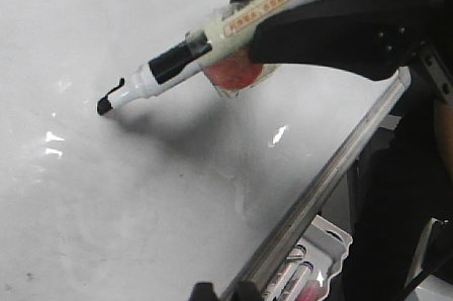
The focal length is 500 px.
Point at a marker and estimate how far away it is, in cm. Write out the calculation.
Location: (228, 32)
Opposite edges: (225, 12), (245, 46)
Span in the image = sqrt((245 - 225)**2 + (46 - 12)**2) = 39 px
Actual span ~ 1.6 cm
Distance = focal length * actual span / span in the image = 500 * 1.6 / 39 = 20.5 cm
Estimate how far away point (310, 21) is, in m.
0.198
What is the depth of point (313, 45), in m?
0.212
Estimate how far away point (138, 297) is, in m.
0.232
